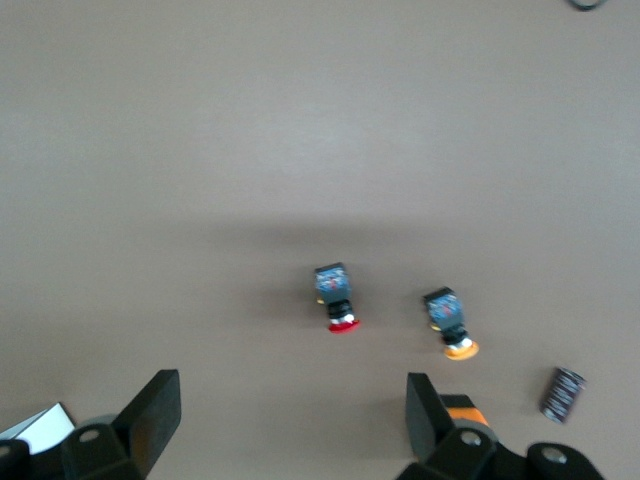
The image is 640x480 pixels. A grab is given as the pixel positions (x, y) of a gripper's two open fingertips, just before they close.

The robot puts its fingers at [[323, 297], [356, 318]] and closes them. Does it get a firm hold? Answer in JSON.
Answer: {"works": false, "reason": "too_narrow"}

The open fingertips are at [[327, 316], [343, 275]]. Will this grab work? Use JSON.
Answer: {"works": false, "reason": "too_narrow"}

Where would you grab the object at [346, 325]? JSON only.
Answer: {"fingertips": [[313, 301], [357, 290]]}

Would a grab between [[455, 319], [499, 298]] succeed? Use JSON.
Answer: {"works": false, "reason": "finger_hits_object"}

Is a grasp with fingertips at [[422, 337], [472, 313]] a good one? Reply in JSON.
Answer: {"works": true}

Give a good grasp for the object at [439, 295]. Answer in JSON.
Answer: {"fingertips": [[423, 331], [467, 312]]}

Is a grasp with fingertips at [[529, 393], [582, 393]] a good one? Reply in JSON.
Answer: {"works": true}

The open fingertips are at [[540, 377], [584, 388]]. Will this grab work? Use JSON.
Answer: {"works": true}

